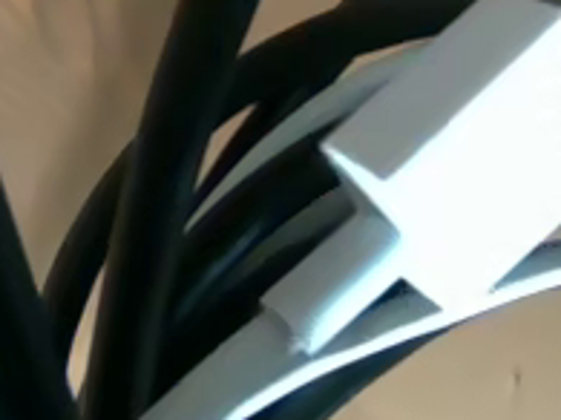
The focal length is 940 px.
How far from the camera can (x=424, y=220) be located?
79mm

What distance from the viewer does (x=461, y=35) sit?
0.266 ft

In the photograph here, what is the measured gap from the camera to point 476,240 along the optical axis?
0.268 feet

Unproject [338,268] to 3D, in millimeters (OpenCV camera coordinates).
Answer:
(4, 5, 79)

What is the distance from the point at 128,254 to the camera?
0.08 metres

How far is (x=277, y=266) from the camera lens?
8.7 centimetres

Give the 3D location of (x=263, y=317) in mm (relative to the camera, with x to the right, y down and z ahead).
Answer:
(-2, 9, 81)

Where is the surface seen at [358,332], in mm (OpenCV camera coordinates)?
(6, 10, 81)

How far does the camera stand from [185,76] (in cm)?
7.9

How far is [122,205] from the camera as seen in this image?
0.08 m

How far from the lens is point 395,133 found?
0.254 ft

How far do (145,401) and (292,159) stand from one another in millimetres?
25

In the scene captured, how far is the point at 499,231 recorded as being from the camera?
0.272 ft
